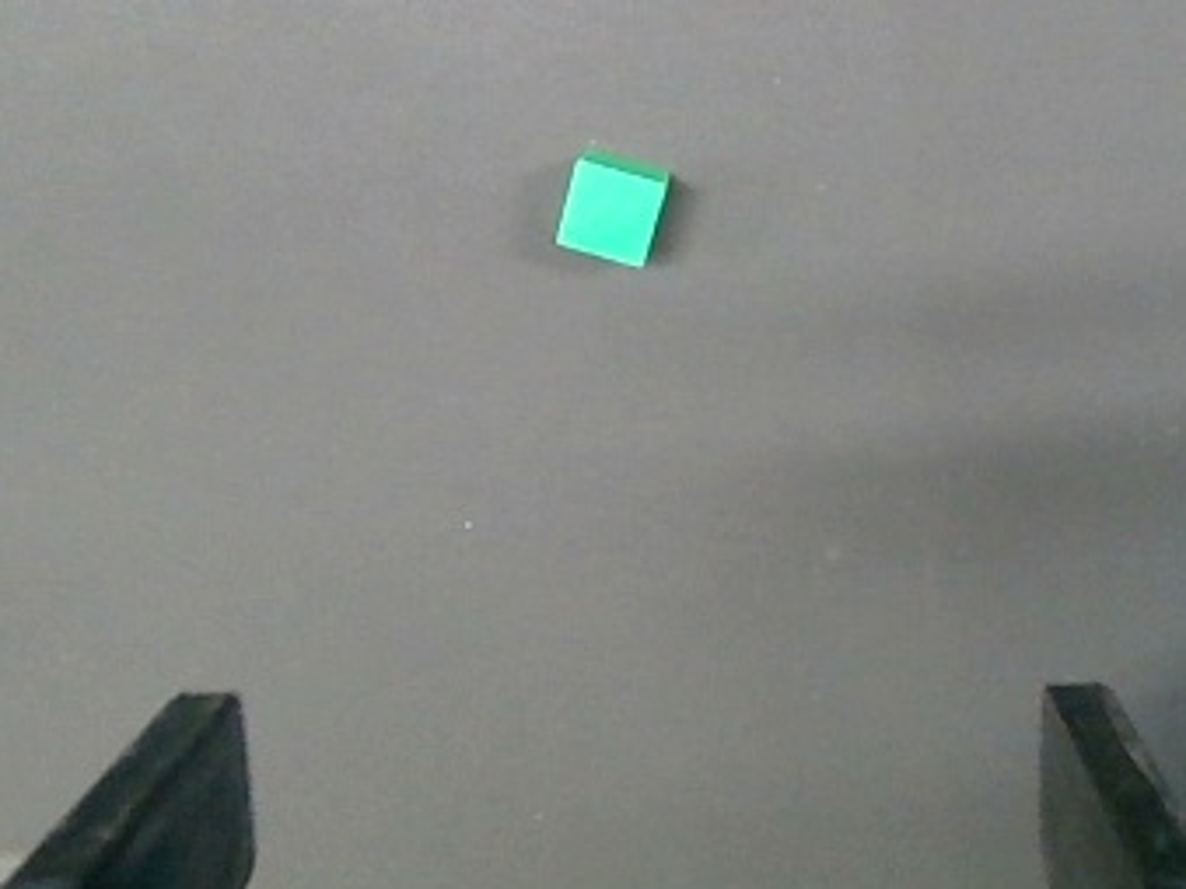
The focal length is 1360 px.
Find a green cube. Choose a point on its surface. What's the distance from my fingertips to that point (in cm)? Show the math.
Where the fingertips would meet: at (650, 780), depth: about 16.4 cm
Green cube: at (610, 215), depth: about 55.5 cm
Ahead = object depth - fingertip depth = 55.5 - 16.4 = 39.1 cm
Right of the fingertips: about -4.1 cm
Down from the fingertips: about -8.3 cm
Distance = sqrt(ahead^2 + right^2 + down^2) = sqrt(39.1^2 + (-4.1)^2 + (-8.3)^2) = 40.2 cm
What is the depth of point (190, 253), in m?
0.570
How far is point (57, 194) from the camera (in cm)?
56.6
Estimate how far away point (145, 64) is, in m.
0.556
